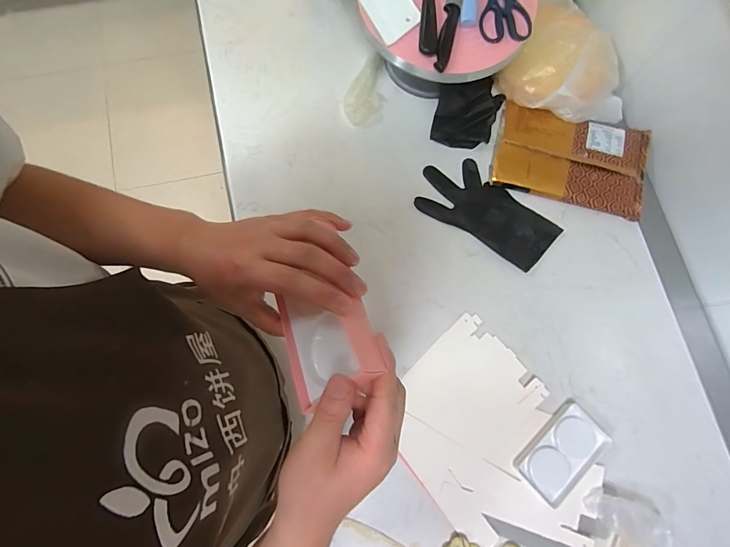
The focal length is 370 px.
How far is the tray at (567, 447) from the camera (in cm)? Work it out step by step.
Endpoints: (592, 418), (531, 486)
Physical span ≈ 14.5 cm
Apparent span = √((592 - 531)² + (486 - 418)²) = 91 px
Distance from the camera = focal length × physical span / apparent span = 370 × 14.5 / 91 = 59.0 cm
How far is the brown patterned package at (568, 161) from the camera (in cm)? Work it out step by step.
Endpoints: (494, 145), (644, 177)
Physical span ≈ 28.0 cm
Apparent span = √((644 - 494)² + (177 - 145)²) = 153 px
Distance from the camera = focal length × physical span / apparent span = 370 × 28.0 / 153 = 67.7 cm
